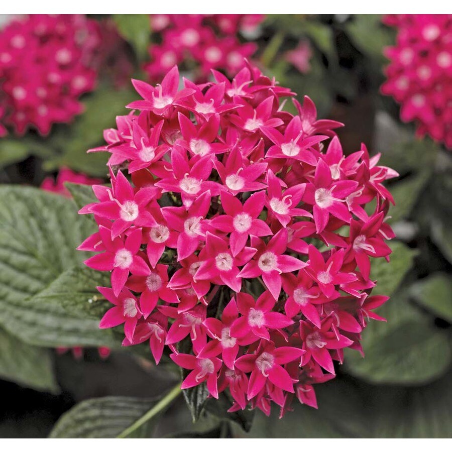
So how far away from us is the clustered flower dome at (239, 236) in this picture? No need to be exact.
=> 19cm
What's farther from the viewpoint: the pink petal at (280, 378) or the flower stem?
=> the flower stem
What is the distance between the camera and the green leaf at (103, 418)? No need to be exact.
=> 26cm
